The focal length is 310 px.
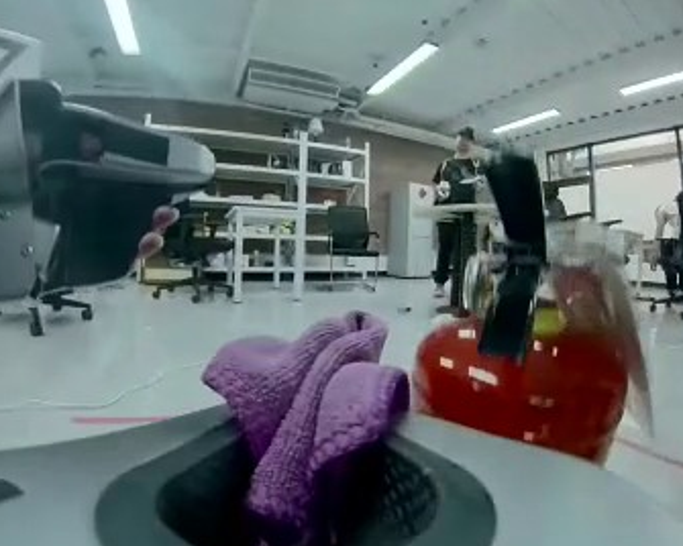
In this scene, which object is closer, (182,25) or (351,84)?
(182,25)

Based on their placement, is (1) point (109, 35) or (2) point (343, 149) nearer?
(1) point (109, 35)

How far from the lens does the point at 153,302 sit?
6.847ft

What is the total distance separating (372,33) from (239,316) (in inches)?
125.79

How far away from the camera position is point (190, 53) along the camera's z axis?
2885mm

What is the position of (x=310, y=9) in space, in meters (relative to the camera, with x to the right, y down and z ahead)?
(-0.247, -2.589, 2.398)

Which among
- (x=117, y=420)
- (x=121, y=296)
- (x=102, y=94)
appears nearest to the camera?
(x=117, y=420)

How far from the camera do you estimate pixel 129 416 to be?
64.6 cm

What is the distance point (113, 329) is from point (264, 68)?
342.2 cm

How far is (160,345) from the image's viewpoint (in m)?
1.198

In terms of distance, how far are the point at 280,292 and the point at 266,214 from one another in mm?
942

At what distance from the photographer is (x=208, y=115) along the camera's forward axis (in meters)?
3.734

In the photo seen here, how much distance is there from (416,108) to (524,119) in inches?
68.31

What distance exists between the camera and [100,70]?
9.254 ft

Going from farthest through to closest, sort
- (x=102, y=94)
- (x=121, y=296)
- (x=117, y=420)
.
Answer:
(x=102, y=94), (x=121, y=296), (x=117, y=420)

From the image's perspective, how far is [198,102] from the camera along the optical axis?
3.639m

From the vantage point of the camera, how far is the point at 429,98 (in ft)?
14.149

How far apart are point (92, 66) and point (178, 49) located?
50.49 inches

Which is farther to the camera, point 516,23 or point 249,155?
point 249,155

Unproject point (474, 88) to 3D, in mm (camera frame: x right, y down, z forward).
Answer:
(1993, -2640, 3902)

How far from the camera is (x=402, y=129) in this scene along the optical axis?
4786 millimetres

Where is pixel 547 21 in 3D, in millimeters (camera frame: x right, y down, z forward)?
(2222, -2527, 2312)

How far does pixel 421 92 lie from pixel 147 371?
4.805 m
